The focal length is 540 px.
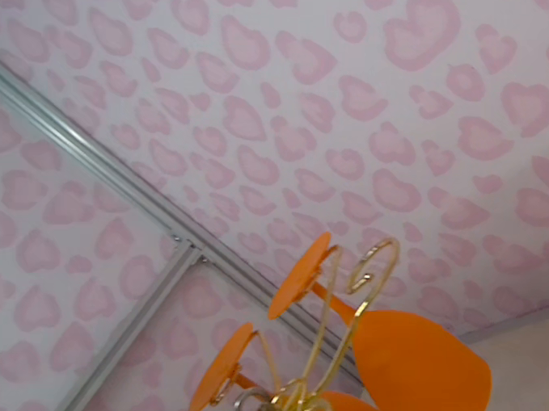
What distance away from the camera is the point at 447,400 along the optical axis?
0.398 m

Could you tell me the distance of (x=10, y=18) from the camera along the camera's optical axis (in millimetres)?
892

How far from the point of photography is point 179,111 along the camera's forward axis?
0.840m

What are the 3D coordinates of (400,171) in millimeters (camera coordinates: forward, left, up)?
(685, -167, 41)

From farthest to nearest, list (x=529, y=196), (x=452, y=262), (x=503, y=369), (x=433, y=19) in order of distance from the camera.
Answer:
(x=452, y=262) > (x=503, y=369) > (x=529, y=196) > (x=433, y=19)

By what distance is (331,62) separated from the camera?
24.94 inches

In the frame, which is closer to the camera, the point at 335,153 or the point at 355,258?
the point at 335,153

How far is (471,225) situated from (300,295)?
0.370m

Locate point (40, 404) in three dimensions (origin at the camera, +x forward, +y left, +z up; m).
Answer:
(0.871, 0.315, -0.259)

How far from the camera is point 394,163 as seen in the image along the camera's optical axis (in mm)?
683

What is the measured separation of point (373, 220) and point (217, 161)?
0.260 meters

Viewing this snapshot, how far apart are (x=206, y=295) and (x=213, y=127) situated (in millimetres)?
321

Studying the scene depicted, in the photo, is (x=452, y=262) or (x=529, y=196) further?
(x=452, y=262)

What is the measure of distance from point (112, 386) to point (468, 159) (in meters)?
0.631

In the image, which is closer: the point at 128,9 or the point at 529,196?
the point at 529,196

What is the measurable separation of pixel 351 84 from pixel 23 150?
1.938 feet

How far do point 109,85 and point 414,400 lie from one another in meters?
0.669

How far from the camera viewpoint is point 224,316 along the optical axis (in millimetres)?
1016

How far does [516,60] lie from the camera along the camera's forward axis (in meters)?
0.501

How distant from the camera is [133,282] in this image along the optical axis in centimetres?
97.5

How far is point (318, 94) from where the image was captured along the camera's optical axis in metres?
0.675

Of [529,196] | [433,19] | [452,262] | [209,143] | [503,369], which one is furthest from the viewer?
[209,143]

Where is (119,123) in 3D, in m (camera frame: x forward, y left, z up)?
(0.935, 0.237, 0.127)
